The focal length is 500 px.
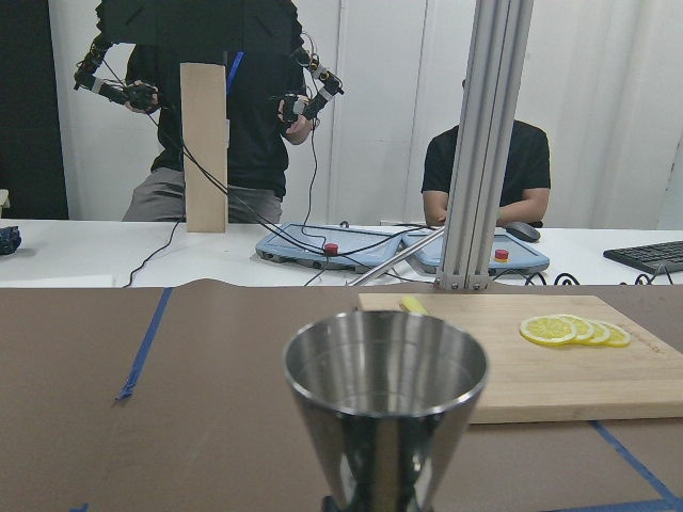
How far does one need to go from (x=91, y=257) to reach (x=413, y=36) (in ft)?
6.465

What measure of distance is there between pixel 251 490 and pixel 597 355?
37.2 cm

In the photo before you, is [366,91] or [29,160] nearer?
[29,160]

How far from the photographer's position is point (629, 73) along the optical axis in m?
2.376

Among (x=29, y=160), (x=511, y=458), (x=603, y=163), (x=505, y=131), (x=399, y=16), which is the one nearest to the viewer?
(x=511, y=458)

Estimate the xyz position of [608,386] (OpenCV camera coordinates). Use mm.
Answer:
(246, 118, 458)

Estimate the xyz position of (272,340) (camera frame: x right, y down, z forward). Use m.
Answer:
(-0.075, 0.088, 0.534)

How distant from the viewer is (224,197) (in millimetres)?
1222

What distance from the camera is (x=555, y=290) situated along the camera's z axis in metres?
0.717

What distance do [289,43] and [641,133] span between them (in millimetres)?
2014

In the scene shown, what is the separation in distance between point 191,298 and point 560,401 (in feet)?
1.415

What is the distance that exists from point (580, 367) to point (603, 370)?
0.071 ft

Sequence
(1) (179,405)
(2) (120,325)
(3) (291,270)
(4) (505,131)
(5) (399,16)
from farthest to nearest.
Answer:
(5) (399,16), (3) (291,270), (4) (505,131), (2) (120,325), (1) (179,405)

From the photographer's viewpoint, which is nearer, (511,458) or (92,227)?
(511,458)

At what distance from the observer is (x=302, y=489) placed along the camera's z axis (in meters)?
0.342

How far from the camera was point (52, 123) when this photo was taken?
2137 millimetres

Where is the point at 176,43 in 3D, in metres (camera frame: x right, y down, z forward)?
(-0.366, -0.477, 1.096)

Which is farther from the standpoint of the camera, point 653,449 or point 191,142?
point 191,142

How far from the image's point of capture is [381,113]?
8.274 ft

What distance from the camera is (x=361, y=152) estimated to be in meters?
2.568

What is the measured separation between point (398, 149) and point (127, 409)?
7.692 feet

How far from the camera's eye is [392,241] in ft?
3.769

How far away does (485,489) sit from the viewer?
0.352 meters
